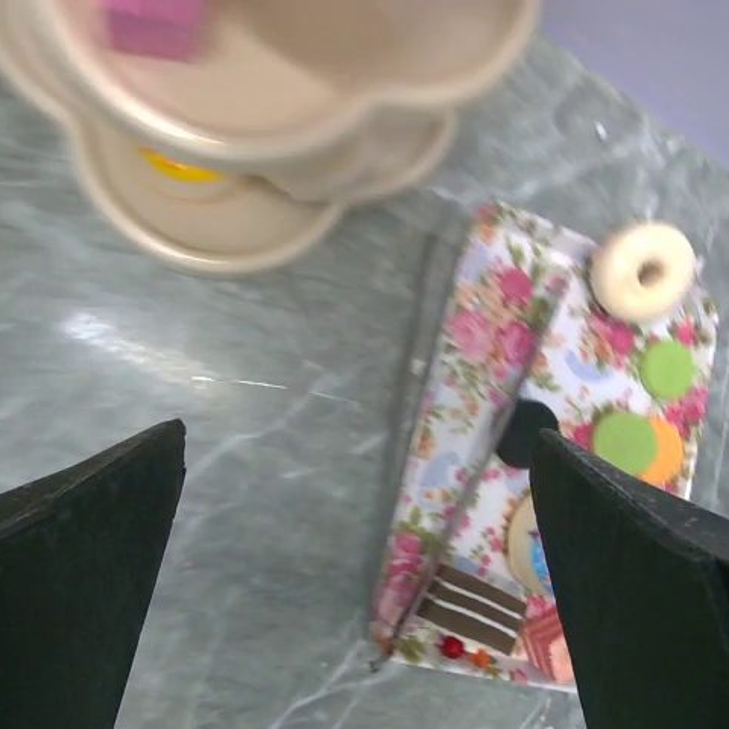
the donut seen at (643,272) width estimate - 69 millimetres
the floral tray seen at (527,334) or the pink cake seen at (160,29) nearer camera - the pink cake
real distance the floral tray seen at (527,334) to the pink cake seen at (160,29) - 286 millimetres
the donut seen at (643,272) depth - 411 millimetres
depth of the cream stand seen at (312,110) - 238 millimetres
